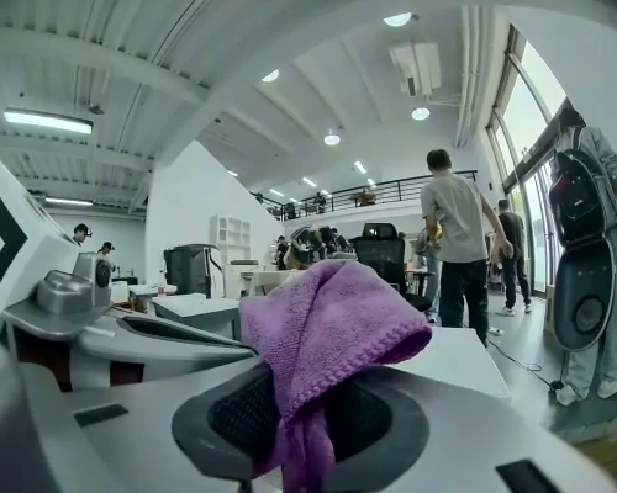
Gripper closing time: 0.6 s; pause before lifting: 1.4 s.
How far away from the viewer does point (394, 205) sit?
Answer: Approx. 5.64 m.
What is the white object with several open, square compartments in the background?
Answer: A shelving unit.
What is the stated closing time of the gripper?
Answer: The stated closing time of the gripper is 0.6 s.
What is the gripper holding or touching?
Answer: A purple cloth.
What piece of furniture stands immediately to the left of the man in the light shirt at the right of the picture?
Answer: A black office chair.
